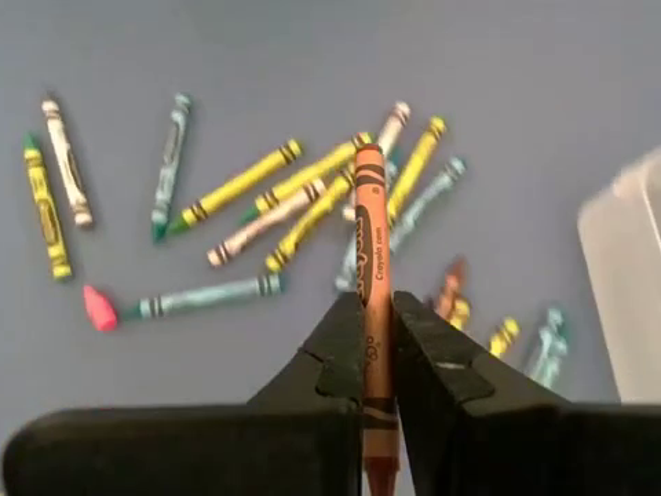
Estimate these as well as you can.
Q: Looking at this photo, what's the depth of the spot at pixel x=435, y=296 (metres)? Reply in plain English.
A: The camera sees the spot at pixel x=435, y=296 at a depth of 0.253 metres.
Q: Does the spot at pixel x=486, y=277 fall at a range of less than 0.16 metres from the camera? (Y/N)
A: N.
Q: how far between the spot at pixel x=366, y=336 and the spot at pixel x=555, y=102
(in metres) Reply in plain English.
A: The spot at pixel x=366, y=336 and the spot at pixel x=555, y=102 sit about 0.244 metres from each other.
